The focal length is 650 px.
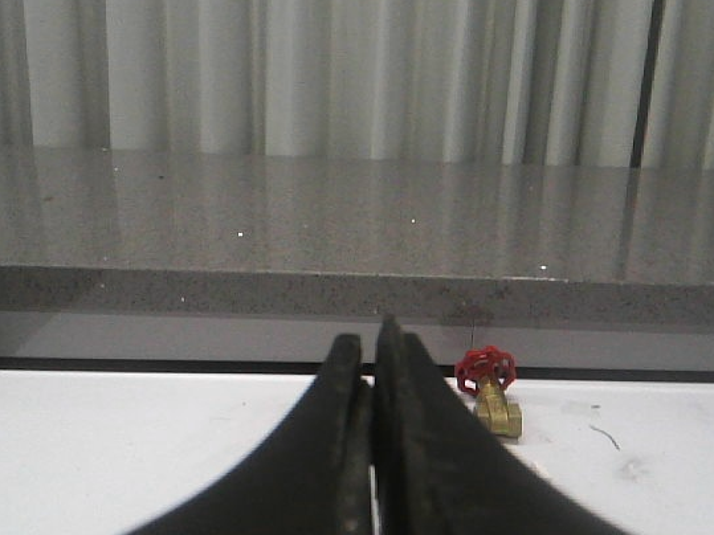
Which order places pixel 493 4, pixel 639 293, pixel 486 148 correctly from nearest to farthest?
pixel 639 293 → pixel 493 4 → pixel 486 148

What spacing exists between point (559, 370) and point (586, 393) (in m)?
0.039

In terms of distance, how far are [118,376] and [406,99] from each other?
73.2 cm

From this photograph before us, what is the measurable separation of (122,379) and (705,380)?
20.84 inches

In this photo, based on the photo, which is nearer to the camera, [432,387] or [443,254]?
[432,387]

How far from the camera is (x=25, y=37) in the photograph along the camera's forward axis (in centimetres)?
109.6

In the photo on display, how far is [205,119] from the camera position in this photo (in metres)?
1.122

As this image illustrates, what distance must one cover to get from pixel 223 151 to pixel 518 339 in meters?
0.736

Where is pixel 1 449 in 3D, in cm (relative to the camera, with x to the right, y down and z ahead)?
(-24.7, 12.6, 47.4)

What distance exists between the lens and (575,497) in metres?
0.437

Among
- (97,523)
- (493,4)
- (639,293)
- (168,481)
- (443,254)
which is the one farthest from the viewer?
(493,4)

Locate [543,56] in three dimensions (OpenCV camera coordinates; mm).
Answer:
(321, -363, 1092)

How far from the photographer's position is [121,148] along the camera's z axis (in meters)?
1.152

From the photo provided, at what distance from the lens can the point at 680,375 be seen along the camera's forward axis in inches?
23.95

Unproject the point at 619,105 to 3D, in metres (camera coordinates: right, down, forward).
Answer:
(0.468, -0.289, 1.135)

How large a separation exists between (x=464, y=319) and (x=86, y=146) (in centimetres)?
87.3

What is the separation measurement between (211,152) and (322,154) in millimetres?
197

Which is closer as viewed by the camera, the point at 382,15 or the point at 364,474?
the point at 364,474

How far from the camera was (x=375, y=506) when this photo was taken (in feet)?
0.310

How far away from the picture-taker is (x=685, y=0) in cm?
107.7

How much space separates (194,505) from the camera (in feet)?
0.229

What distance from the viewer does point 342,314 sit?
0.580 metres
